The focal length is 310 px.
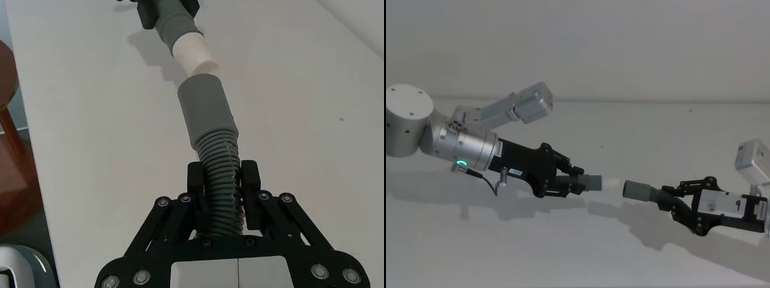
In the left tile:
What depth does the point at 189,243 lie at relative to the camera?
0.121m

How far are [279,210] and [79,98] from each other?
0.275 meters

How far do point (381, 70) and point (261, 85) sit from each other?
0.180 meters

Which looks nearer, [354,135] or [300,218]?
[300,218]

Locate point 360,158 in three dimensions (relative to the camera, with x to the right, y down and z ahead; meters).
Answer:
(0.182, 0.016, 0.321)

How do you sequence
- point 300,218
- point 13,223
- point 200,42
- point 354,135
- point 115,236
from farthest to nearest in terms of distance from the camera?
point 13,223 → point 354,135 → point 115,236 → point 200,42 → point 300,218

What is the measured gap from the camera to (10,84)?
749mm

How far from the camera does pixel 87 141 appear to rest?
0.316m

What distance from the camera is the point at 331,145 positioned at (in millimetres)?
329

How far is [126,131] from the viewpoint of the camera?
324mm

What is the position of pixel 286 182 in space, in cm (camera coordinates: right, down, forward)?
(9.5, 3.8, 30.1)

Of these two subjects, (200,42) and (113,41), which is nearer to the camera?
(200,42)

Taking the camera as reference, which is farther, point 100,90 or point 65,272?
point 100,90

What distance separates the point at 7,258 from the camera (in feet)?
2.347

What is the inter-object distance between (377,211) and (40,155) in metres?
0.332

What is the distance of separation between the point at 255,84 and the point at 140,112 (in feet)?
0.473

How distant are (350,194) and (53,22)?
423mm

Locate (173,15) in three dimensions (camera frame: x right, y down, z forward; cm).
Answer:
(-1.3, -8.9, 21.3)

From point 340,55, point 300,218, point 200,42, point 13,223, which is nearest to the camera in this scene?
point 300,218

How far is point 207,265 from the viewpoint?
11.1 centimetres

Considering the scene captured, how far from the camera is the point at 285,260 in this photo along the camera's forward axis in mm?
110

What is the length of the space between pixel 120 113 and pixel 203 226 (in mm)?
215

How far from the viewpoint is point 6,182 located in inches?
42.25
